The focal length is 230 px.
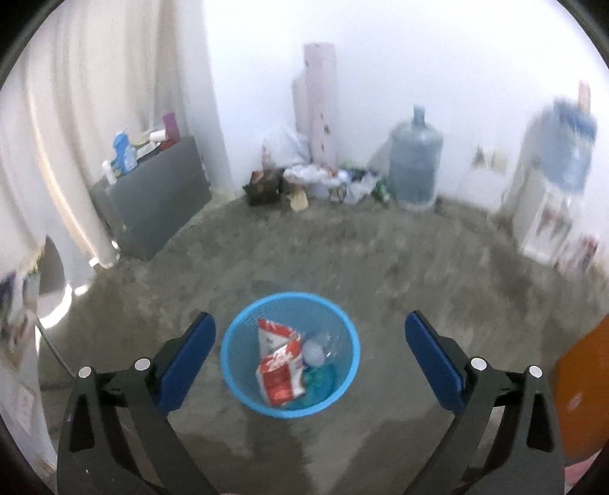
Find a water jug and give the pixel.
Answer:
(414, 163)

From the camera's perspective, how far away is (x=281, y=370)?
0.345 metres

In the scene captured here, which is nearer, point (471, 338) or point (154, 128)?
point (471, 338)

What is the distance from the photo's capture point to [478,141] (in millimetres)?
815

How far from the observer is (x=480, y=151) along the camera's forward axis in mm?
838

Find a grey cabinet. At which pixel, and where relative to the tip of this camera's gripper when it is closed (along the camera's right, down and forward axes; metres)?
(152, 198), offset (-0.677, -0.267, 0.715)

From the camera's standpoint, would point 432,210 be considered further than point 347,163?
No

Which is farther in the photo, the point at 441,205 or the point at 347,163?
the point at 347,163

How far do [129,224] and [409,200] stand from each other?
1226mm

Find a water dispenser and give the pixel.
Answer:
(547, 213)

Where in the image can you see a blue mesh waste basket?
(343, 384)

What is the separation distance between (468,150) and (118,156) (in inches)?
60.41

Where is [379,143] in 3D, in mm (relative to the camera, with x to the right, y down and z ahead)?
(361, -558, 1104)

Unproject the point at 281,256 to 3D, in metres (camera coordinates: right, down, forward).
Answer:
(-0.101, 0.015, 0.842)

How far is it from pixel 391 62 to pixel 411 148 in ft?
1.533

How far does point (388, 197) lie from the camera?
40.21 inches

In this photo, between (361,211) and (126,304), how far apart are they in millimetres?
1061

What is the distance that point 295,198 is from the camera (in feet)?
3.534

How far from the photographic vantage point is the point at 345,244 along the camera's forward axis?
0.857m

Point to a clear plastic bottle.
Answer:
[318, 348]

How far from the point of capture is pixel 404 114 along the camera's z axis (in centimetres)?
94.1

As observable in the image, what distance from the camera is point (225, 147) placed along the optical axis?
3.423 feet
